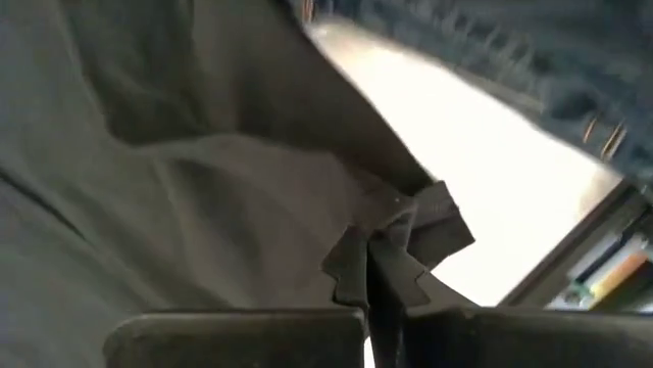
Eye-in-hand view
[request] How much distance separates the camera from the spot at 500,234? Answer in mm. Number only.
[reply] 201
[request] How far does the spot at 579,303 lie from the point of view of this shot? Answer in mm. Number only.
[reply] 193
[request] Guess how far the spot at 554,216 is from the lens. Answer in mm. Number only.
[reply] 194
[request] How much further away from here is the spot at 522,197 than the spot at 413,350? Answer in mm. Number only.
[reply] 137
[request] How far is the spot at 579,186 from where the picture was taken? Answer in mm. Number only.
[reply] 187
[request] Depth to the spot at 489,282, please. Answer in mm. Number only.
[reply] 214
